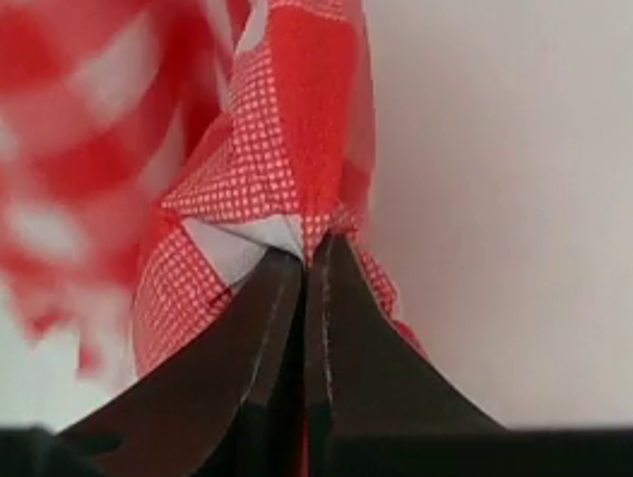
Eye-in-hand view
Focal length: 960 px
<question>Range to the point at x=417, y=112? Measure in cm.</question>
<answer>41.1 cm</answer>
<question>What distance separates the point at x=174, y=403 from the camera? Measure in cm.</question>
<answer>8.5 cm</answer>
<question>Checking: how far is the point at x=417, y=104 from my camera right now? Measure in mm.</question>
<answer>412 mm</answer>
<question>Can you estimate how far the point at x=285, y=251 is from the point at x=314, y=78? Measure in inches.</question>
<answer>1.1 in</answer>
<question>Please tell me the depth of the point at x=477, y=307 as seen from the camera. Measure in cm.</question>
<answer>38.4 cm</answer>
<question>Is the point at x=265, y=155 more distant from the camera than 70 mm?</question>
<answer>Yes</answer>
